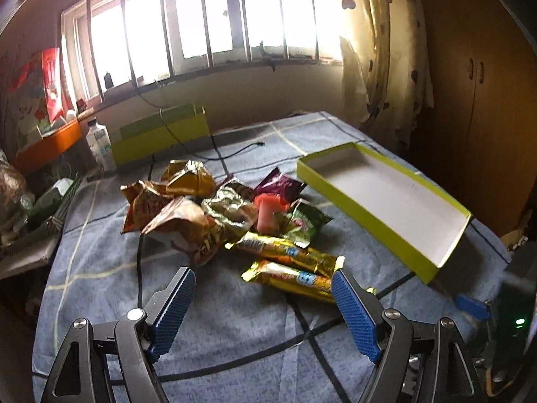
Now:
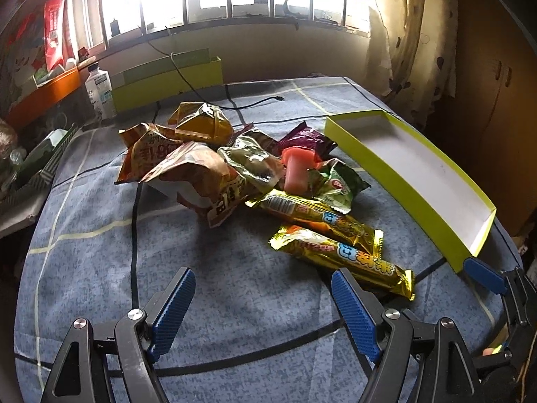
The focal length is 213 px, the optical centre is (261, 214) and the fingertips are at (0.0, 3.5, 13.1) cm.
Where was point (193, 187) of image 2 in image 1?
[182, 236]
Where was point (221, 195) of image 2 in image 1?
[203, 241]
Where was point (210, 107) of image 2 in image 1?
[194, 165]
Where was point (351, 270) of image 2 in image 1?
[310, 293]
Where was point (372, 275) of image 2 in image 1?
[329, 296]
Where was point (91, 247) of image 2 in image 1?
[104, 284]
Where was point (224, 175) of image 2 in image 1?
[204, 225]
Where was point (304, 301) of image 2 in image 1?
[272, 320]
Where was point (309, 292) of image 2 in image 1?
[277, 312]
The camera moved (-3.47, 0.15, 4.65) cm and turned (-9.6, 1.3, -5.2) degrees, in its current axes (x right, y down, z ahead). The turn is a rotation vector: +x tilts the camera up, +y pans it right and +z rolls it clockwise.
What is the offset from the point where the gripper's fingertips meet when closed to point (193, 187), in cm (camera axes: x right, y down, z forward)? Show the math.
Same point in image 1: (182, 236)
Lens distortion: too large to triangulate
Estimated depth ≈ 17.4 cm
Right of the camera ≈ -5.8 cm
Down from the camera ≈ -2.3 cm
From the fingertips = (right, down, depth) − fingertips = (-5.8, -2.3, 17.4) − (0.0, 3.5, 13.1) = (-5.8, -5.8, 4.3) cm
Between the fingers? no
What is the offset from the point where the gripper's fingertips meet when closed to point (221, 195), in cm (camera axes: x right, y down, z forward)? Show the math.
Same point in image 1: (203, 241)
Lens distortion: small
Corrected for the turn = (203, 241) rotated by (9.6, -1.3, 5.2) degrees = (197, 200)
Shift in x = 197 − 221 = -24 px
Pixels from centre = 197 − 261 = -64 px
Depth = (focal length × move right − pixels from centre × move ahead) / shift = (213 × (-3.47) − (-64) × 4.65) / (-24) = (-739.11 − (-297.6)) / (-24) = -441.51 / (-24) = 18.4 cm
Right of the camera = (x − centre x) × depth / focal length = (221 − 261) × 18.4 / 213 = -3.5 cm
Down from the camera = (y − centre y) × depth / focal length = (195 − 214) × 18.4 / 213 = -1.6 cm
From the fingertips = (right, down, depth) − fingertips = (-3.5, -1.6, 18.4) − (0.0, 3.5, 13.1) = (-3.5, -5.1, 5.3) cm
Between the fingers? no
